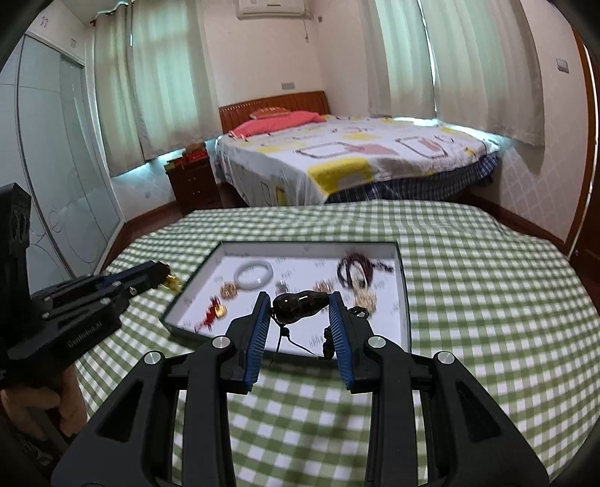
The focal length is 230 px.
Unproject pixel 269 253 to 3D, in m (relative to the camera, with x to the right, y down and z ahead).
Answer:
(-0.058, 0.022, 0.428)

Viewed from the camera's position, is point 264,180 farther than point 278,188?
Yes

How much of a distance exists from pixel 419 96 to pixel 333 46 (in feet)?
4.702

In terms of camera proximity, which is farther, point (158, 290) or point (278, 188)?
point (278, 188)

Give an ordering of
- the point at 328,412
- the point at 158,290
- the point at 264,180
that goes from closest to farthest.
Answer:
the point at 328,412 < the point at 158,290 < the point at 264,180

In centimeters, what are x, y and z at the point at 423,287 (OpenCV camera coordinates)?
(18.5, 6.8, 30.8)

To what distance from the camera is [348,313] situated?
100 mm

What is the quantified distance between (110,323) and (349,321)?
0.126 meters

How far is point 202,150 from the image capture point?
2.035 m

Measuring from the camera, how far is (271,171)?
878 mm

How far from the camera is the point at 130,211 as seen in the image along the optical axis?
7.076ft

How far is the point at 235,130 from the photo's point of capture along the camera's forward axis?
2.115 meters

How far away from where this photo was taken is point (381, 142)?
93.4 cm

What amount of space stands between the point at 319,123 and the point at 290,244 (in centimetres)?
210.6

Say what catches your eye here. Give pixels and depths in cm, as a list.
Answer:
- red-and-gold charm (213, 312): 32.4 cm
- gold charm (171, 281): 16.6 cm
- dark gourd-shaped pendant (300, 304): 12.2 cm

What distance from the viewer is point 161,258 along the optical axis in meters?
0.496

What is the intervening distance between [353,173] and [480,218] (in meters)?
0.404

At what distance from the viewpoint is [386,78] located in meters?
1.567
